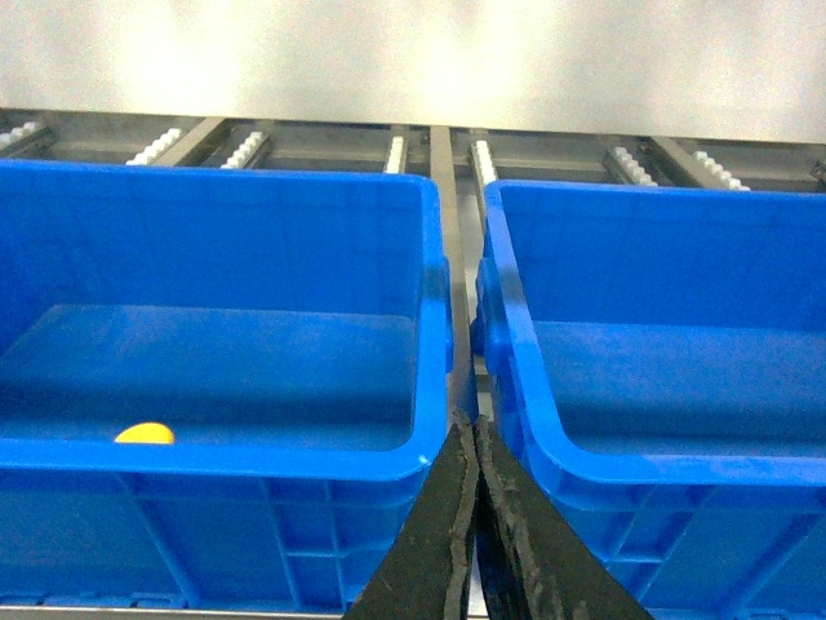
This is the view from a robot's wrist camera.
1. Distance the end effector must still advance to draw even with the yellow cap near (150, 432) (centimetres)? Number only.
17.3
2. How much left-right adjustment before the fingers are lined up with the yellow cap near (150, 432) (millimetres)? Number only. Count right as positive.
-186
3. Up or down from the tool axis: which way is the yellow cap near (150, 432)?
down
